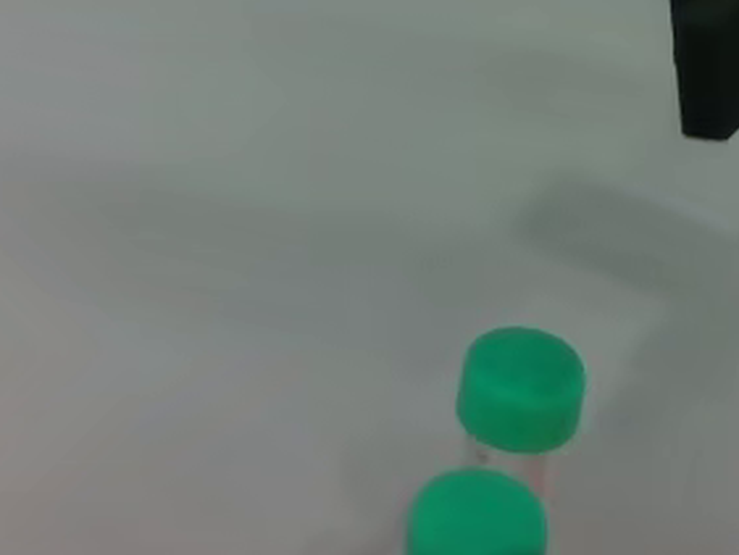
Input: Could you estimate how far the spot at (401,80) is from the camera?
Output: approx. 22.5 inches
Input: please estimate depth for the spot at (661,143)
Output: approx. 21.8 inches
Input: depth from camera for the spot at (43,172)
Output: approx. 19.9 inches
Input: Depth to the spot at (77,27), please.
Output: approx. 22.8 inches
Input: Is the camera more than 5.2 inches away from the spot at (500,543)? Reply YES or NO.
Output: YES
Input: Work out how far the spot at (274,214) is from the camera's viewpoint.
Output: approx. 19.7 inches
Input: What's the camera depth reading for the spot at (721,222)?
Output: approx. 20.4 inches
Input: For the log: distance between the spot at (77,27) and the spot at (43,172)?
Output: approx. 3.6 inches
